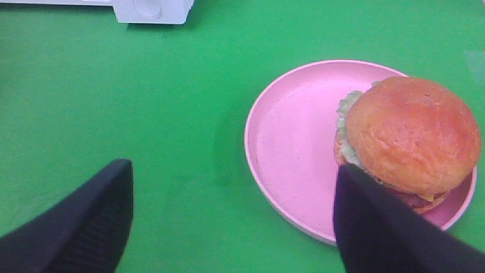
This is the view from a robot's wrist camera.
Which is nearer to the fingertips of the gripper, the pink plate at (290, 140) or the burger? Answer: burger
